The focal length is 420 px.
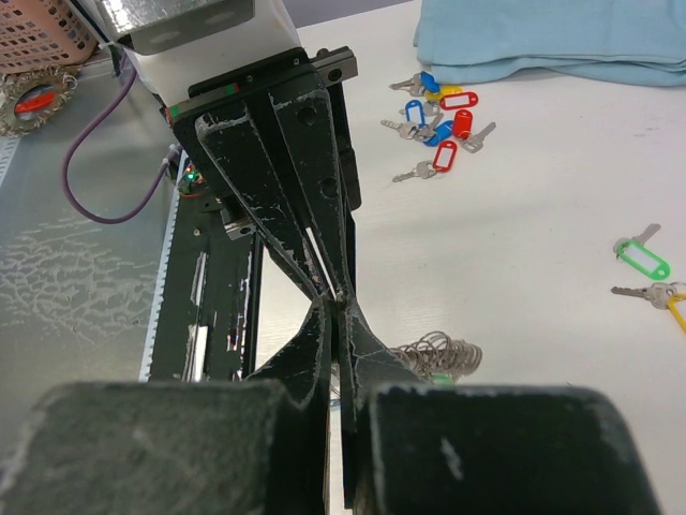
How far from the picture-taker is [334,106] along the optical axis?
0.189m

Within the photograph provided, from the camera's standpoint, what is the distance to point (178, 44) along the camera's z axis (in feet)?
0.453

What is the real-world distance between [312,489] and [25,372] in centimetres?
60.1

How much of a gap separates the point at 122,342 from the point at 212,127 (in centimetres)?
43.4

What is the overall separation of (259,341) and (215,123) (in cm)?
34.4

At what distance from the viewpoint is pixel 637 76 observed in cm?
48.6

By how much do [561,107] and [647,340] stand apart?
0.288m

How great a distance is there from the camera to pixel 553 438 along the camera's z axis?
1.26 inches

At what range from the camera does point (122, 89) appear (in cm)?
72.6

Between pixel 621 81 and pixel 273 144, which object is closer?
pixel 273 144

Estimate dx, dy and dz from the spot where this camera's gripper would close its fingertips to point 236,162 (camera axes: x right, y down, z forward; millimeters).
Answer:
(-39, -54, 12)

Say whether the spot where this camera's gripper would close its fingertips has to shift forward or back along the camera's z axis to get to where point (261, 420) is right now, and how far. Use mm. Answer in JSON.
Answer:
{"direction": "back", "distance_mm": 117}

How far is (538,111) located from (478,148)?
9.0 centimetres

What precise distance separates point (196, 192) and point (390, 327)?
324mm

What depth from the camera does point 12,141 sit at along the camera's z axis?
2.412 ft

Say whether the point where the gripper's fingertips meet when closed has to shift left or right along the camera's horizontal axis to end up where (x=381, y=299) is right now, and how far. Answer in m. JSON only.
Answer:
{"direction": "right", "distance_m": 0.043}

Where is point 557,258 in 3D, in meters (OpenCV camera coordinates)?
(0.220, -0.001, 0.425)

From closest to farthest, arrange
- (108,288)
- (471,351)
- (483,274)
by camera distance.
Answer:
(471,351), (483,274), (108,288)

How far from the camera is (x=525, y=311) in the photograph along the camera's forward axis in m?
0.410

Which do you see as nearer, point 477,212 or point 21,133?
point 477,212

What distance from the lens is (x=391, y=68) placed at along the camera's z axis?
0.599m

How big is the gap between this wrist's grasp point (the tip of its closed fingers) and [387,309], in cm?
30.1

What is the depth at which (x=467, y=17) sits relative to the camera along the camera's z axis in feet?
1.835

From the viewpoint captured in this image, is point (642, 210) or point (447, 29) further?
point (447, 29)

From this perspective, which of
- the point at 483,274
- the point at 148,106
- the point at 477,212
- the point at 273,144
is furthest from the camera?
the point at 148,106

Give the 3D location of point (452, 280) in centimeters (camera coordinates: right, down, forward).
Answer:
(11.6, 2.3, 44.1)

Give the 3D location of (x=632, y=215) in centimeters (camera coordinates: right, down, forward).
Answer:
(29.9, -4.5, 42.6)
